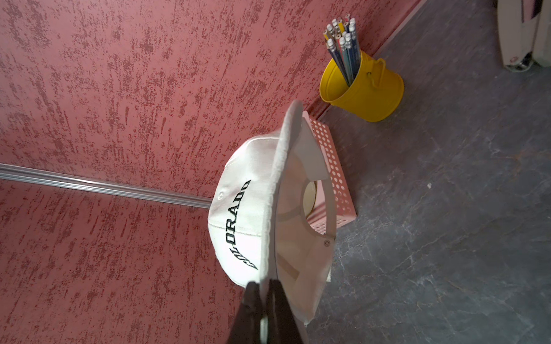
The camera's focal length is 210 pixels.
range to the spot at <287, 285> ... 0.142 m.
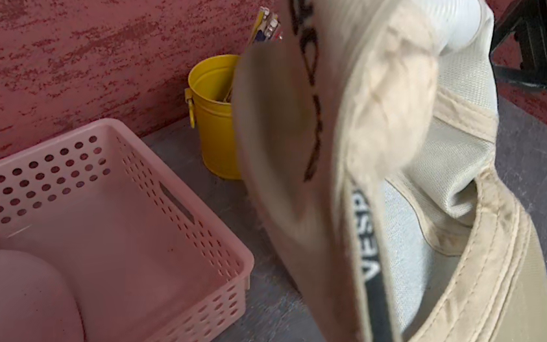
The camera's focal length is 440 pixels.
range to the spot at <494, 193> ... 0.198 m.
